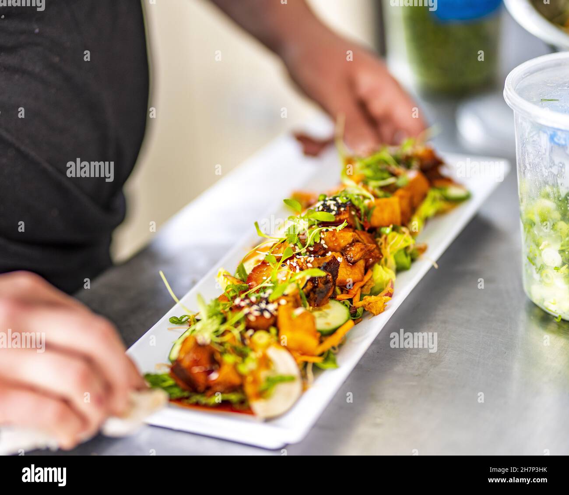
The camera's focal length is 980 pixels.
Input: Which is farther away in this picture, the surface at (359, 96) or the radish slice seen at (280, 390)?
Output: the surface at (359, 96)
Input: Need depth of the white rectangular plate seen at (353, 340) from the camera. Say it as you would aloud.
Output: twenty-seven inches
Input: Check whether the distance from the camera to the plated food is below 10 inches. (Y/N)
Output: N
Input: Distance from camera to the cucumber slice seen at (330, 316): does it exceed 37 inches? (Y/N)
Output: N
